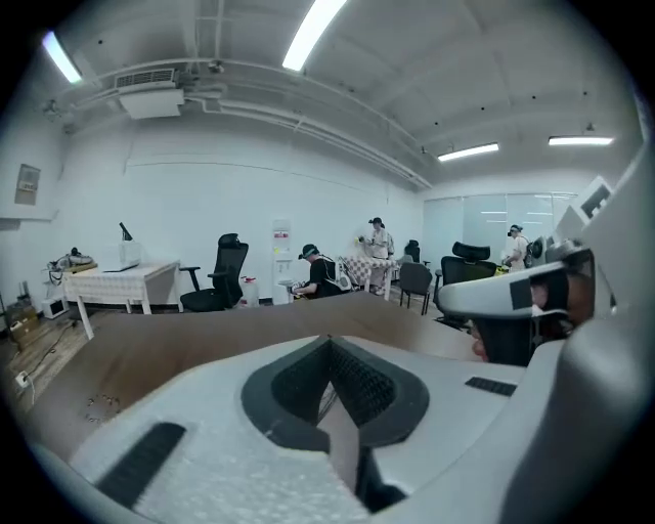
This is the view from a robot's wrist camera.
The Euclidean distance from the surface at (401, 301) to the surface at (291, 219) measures 6.9ft.
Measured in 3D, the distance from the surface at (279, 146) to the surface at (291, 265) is 6.3ft.
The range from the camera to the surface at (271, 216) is 7.2ft.
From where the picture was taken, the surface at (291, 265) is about 7.3ft away.
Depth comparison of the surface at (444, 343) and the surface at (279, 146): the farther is the surface at (279, 146).
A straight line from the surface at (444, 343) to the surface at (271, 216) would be 7.7ft long.
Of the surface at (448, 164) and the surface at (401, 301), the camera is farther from the surface at (448, 164).
